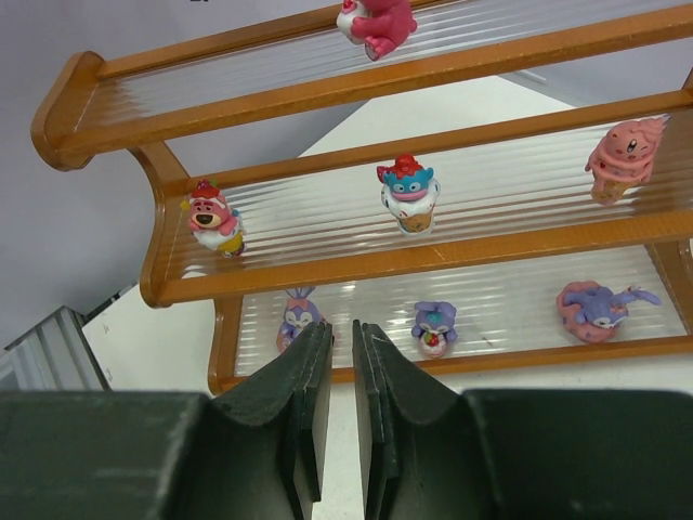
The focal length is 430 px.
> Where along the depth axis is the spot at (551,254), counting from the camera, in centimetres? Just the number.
31.4
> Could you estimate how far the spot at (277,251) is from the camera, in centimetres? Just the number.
36.7
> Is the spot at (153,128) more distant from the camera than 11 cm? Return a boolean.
True
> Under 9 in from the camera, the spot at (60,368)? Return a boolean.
False
